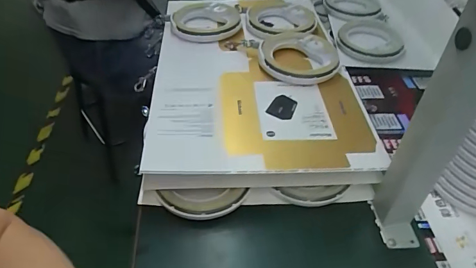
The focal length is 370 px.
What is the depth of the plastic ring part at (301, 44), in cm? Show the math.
Edge pixels: (258, 58), (339, 58)
True size ~ 13.4 cm
Size in pixels = 339 - 258 = 81 px
Distance = focal length * true size / size in pixels = 370 * 13.4 / 81 = 61.2 cm
